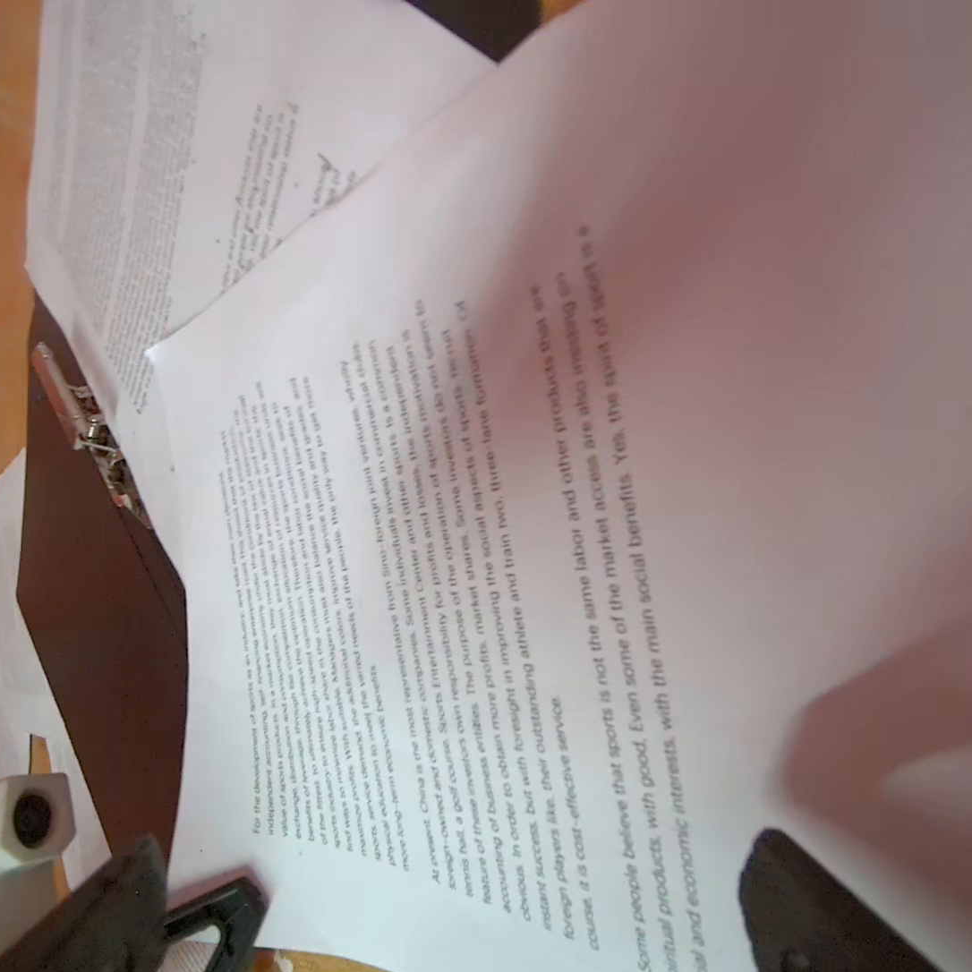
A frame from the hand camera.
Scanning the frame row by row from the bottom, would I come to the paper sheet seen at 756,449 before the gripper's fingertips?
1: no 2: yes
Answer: 1
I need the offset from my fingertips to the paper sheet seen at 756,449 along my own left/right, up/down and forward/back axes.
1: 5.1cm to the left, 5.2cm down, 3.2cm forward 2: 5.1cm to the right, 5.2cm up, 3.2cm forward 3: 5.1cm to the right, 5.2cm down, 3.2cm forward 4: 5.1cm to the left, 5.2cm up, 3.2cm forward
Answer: 2
